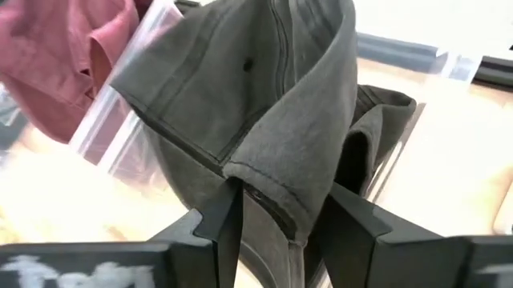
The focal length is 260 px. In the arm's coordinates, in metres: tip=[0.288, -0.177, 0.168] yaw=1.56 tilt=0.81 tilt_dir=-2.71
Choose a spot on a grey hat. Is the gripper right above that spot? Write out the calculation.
Grey hat: at (272, 188)
Where the gripper would land: (280, 187)
Offset right in the picture ≈ 0.005 m (measured in the arm's xy plane; from this camera angle, the point appears left of the landing spot)
Offset up in the picture ≈ -0.005 m
Picture right, in the arm's axes = (cos(yaw), sin(yaw)) = (cos(1.56), sin(1.56)) = (0.011, 1.000)
Picture up, in the arm's axes = (-sin(yaw), cos(yaw)) = (-1.000, 0.011)
Move = offset right * picture right + offset up * picture up = 0.005 * (0.011, 1.000) + (-0.005) * (-1.000, 0.011) = (0.005, 0.005) m
Target = tip + move = (0.288, -0.177) + (0.005, 0.005) = (0.293, -0.172) m
Distance to move = sqrt(0.005^2 + 0.005^2) = 0.007 m
Lined up (within 0.02 m)? 0.007 < 0.02, so yes
